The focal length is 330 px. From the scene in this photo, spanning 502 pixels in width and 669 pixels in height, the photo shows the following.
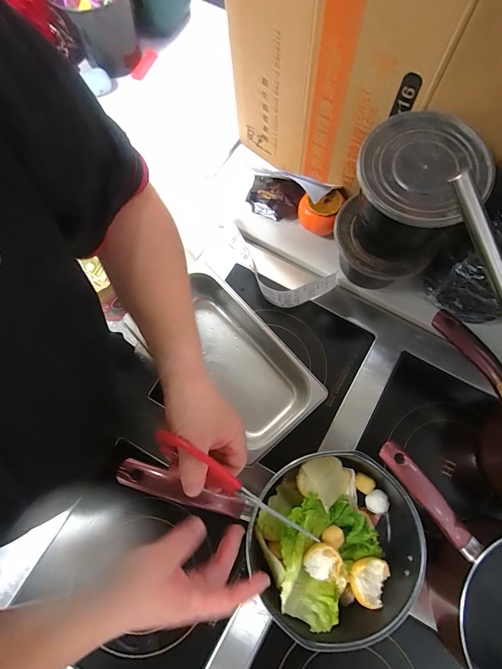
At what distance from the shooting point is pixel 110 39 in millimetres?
801

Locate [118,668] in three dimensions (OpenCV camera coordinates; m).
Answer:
(-0.202, 0.515, 0.472)

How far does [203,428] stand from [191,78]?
3.907ft

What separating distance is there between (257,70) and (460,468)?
79.8cm

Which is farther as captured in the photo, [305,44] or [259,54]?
[259,54]

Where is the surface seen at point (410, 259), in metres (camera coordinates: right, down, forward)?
(0.256, -0.116, 0.524)

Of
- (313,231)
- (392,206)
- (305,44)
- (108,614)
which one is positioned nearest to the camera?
(108,614)

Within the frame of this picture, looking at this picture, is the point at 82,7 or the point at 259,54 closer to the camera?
the point at 259,54

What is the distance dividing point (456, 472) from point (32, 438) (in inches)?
30.24

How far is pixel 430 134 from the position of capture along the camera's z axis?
0.449 m

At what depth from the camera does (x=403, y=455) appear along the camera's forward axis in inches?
16.54

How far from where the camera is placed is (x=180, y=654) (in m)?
0.495

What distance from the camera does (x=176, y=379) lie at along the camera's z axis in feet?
1.115

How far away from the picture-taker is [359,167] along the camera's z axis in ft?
1.462

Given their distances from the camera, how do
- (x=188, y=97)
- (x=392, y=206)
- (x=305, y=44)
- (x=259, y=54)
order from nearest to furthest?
(x=392, y=206) < (x=305, y=44) < (x=259, y=54) < (x=188, y=97)

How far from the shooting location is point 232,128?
3.851ft

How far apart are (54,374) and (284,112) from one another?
58.7 cm

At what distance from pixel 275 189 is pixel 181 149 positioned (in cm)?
79.4

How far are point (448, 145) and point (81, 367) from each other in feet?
2.109

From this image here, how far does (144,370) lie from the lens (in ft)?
1.988

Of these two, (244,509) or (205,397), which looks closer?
(205,397)

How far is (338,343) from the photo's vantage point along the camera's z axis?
830mm

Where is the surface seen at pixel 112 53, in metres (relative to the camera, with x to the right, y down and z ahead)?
(-0.301, -0.611, 0.809)
